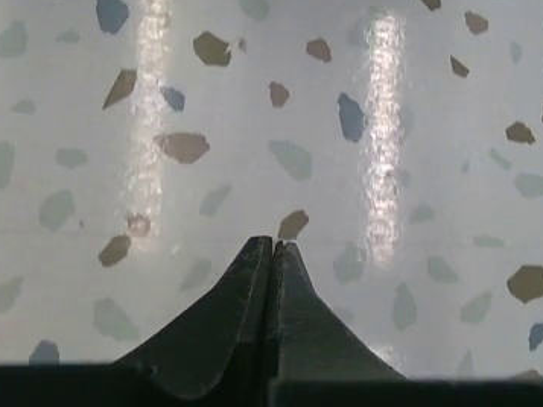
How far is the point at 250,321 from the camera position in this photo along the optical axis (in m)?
0.10

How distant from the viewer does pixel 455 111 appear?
9.21 inches

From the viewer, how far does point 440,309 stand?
23.2 centimetres

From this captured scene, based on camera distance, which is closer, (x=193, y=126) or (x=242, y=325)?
(x=242, y=325)

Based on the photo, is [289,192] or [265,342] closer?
[265,342]

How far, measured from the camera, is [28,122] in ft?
0.74

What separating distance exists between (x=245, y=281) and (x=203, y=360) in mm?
36

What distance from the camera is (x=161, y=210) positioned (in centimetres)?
22.8

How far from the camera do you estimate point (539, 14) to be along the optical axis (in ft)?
0.78

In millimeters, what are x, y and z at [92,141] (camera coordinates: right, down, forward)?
(-68, -24, 227)

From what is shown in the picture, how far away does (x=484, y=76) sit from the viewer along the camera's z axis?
0.23 metres

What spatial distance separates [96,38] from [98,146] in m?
0.04

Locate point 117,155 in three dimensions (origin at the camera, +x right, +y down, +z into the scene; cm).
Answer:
(-5.8, -1.8, 22.8)

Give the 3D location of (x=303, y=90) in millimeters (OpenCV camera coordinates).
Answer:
(13, -45, 231)

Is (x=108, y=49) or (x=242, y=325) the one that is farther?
(x=108, y=49)

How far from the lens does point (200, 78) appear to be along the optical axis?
0.23 m

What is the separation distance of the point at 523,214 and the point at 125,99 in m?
0.16

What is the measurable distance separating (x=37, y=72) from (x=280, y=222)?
0.11m

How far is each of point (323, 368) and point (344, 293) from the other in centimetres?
15.8

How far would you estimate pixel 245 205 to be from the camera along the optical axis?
229 millimetres
